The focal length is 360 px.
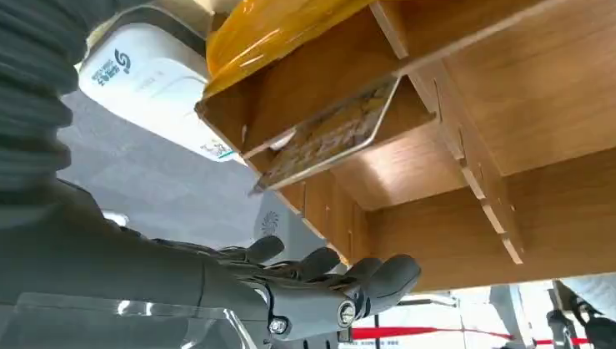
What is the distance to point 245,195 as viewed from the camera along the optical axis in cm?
239.2

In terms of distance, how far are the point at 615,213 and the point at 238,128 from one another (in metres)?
0.195

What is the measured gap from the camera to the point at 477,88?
0.590 feet

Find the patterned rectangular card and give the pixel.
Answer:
(328,137)

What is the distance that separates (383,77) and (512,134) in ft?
0.328

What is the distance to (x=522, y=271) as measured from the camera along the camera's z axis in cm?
19.1

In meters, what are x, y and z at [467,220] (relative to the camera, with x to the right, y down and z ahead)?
(0.099, 0.029, 0.223)

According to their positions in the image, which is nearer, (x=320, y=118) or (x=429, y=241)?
(x=320, y=118)

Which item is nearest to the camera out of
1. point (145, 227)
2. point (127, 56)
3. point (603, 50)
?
point (603, 50)

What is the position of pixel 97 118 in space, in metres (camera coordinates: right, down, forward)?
(-0.930, -0.248, 1.592)

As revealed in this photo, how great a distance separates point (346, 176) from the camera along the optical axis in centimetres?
25.0

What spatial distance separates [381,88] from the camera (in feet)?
0.455

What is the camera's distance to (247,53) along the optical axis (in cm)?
17.1

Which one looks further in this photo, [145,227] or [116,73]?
[145,227]

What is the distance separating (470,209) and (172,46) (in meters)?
0.205

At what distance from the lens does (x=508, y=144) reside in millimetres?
200

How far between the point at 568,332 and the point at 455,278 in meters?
1.919

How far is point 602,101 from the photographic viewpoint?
17.1 cm
